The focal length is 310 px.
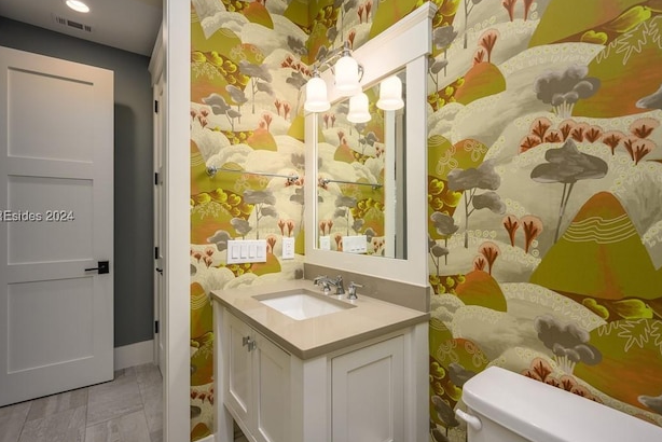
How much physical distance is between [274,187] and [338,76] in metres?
0.72

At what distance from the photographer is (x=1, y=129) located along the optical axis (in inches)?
79.7

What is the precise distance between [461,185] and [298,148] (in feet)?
3.54

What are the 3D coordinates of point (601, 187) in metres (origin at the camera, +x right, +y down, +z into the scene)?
(0.74, -0.09, 0.83)

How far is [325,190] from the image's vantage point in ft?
5.88

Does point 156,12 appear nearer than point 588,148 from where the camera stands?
No

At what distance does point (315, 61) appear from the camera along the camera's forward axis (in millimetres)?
1895

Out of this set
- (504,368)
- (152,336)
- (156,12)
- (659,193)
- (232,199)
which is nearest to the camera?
(659,193)

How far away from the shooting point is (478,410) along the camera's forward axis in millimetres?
849

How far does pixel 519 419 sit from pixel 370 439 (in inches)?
21.3

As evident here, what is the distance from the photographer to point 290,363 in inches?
38.6

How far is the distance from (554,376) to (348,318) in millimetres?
661

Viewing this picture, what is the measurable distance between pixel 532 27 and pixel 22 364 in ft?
11.0

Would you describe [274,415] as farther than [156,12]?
No

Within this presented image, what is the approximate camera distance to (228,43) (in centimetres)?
166

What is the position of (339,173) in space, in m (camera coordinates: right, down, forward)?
(0.05, -0.27, 1.72)

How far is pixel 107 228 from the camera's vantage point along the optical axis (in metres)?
2.35

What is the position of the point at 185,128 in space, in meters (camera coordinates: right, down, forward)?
(-0.72, -0.46, 1.53)

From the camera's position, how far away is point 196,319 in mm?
1574

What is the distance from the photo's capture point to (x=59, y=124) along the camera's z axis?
2205 mm

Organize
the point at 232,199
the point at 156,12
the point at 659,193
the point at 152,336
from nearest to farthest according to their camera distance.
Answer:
the point at 659,193 < the point at 232,199 < the point at 156,12 < the point at 152,336

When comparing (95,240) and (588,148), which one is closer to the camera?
(588,148)

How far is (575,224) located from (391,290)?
71cm
